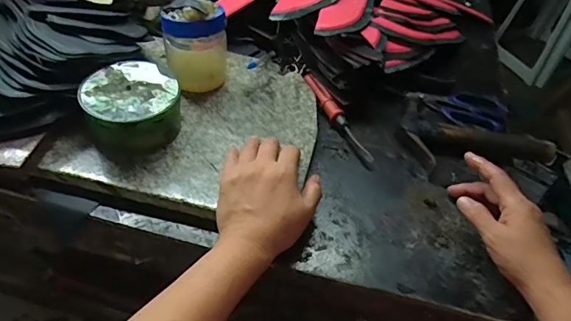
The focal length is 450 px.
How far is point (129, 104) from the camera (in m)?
0.471
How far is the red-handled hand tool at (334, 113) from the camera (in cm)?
57.7
